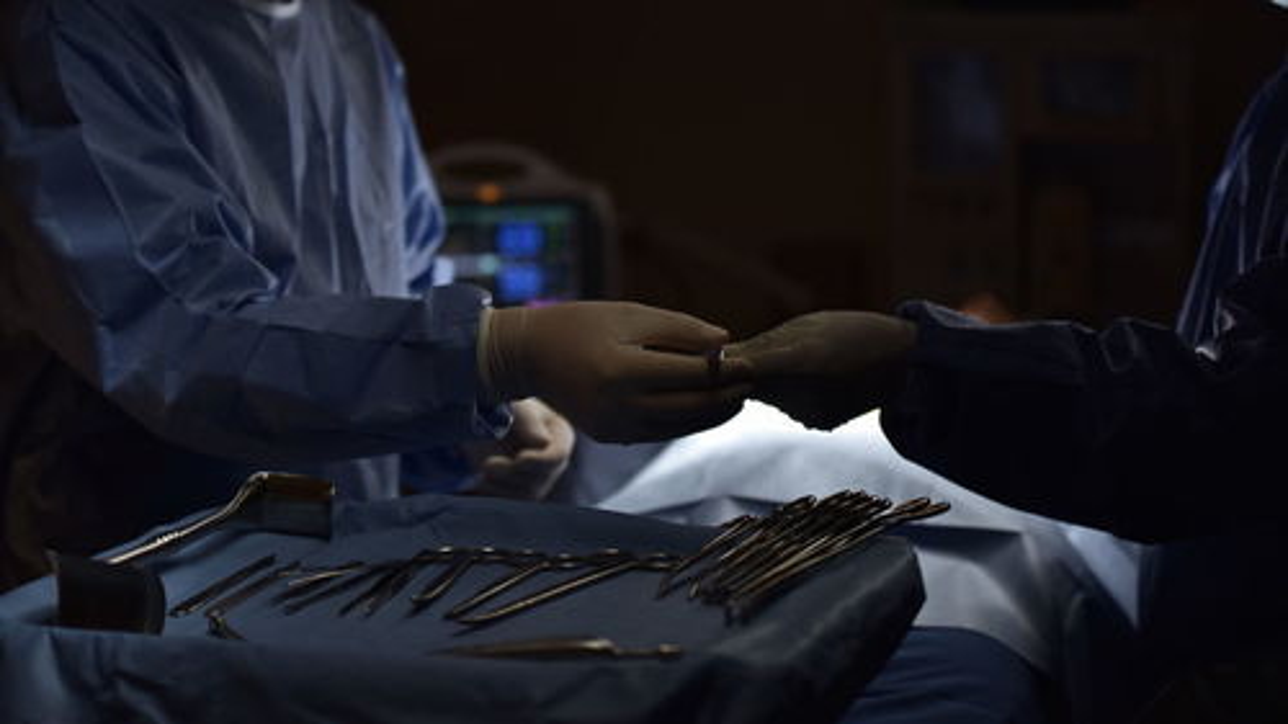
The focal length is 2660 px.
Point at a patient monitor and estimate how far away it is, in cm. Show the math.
Position in the image: (521, 228)
Edge pixels: (431, 163), (614, 284)
Size in pixels = √((614 - 431)² + (284 - 163)²) = 219 px
True size ≈ 34.8 cm
Depth = focal length · true size / size in pixels = 2660 · 34.8 / 219 = 422.7 cm
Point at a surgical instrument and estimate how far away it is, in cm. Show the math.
Position in the image: (565, 650)
Edge pixels: (436, 653), (681, 650)
Size in pixels = √((681 - 436)² + (653 - 650)²) = 245 px
True size ≈ 14.2 cm
Depth = focal length · true size / size in pixels = 2660 · 14.2 / 245 = 154.2 cm
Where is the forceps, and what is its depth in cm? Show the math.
Position in the image: (570, 586)
Edge pixels: (459, 622), (673, 555)
Size in pixels = √((673 - 459)² + (622 - 555)²) = 224 px
True size ≈ 14.7 cm
Depth = focal length · true size / size in pixels = 2660 · 14.7 / 224 = 174.6 cm
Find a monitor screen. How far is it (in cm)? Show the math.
Position in the image: (516, 251)
Edge pixels: (444, 243), (583, 256)
Size in pixels = √((583 - 444)² + (256 - 243)²) = 140 px
True size ≈ 22.1 cm
Depth = focal length · true size / size in pixels = 2660 · 22.1 / 140 = 419.9 cm
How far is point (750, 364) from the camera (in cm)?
188.1
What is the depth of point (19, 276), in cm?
214.1
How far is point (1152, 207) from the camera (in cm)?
487.8
